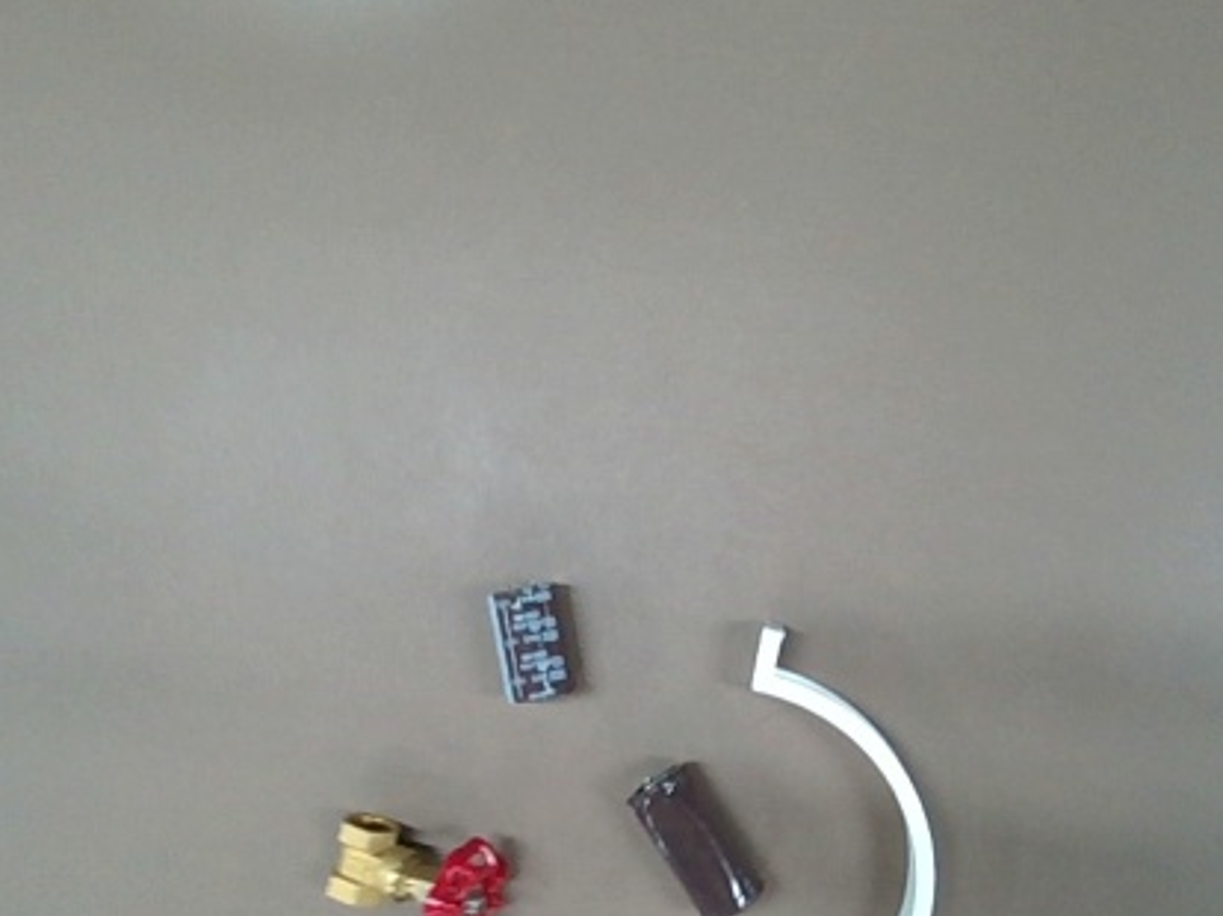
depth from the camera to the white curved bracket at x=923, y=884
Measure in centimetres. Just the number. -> 45.3
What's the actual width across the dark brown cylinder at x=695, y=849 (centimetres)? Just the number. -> 3.0
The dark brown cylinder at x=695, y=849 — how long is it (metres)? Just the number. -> 0.066
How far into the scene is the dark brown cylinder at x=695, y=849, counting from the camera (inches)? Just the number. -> 18.0
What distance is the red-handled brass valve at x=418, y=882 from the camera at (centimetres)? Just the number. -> 48.0
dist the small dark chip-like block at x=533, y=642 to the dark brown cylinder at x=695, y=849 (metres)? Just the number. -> 0.106
